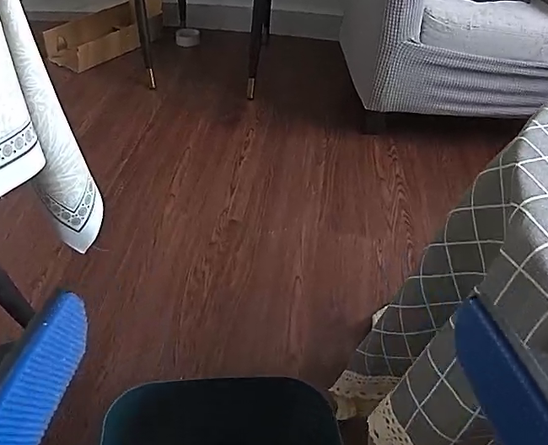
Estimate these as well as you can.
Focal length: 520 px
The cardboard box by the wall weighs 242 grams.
1. Checking: how far is the grey armchair @ (472,2) from my camera right now in metres?
It's about 1.14 metres away.
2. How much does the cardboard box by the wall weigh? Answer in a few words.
242 grams
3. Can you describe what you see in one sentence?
I see a dark reddish-brown wood-look floor in a room with a grey upholstered seat, dark furniture legs with metallic tips, an open cardboard box, hanging patterned cloths, and two blue gripper fingers at the sides.
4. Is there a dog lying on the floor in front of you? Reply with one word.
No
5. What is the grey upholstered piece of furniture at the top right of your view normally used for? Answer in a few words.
Sitting on
6. Is the distance from the camera to pixel (278,31) smaller than the distance from the camera to pixel (20,329)? Reply YES or NO.
NO.
